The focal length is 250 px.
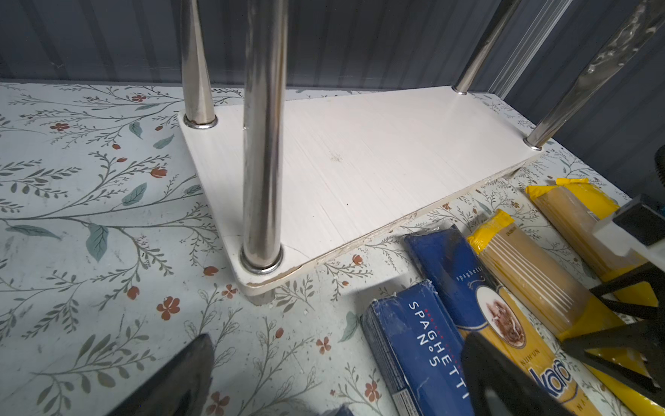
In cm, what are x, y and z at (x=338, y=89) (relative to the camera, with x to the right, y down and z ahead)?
(1.3, -24.4, 55.4)

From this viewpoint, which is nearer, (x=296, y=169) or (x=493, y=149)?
(x=296, y=169)

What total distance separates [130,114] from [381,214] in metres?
0.345

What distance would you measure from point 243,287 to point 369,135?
0.720 ft

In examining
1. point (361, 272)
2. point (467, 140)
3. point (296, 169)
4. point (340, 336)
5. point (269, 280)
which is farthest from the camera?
point (467, 140)

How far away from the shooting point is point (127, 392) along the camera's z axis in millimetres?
174

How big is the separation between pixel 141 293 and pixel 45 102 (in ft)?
0.942

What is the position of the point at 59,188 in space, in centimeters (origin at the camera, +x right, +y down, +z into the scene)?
(-26.4, -1.8, 25.0)

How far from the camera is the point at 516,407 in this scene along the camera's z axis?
0.068m

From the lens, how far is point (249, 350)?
0.204 metres

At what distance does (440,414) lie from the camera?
172mm

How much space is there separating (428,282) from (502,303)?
84mm

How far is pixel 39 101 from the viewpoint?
311mm

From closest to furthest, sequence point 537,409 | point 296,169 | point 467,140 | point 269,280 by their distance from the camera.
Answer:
point 537,409 < point 269,280 < point 296,169 < point 467,140

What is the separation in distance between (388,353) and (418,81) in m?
0.623

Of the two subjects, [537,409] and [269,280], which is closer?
[537,409]

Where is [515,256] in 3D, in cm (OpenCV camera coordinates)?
(21.8, 5.3, 29.8)

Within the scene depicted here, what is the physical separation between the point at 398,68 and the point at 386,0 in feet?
0.464

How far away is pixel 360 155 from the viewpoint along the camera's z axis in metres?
0.282

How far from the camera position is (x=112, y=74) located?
1.288 ft

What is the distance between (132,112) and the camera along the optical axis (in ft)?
1.099

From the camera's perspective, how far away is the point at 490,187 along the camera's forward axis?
421 mm

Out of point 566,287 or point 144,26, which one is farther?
point 144,26
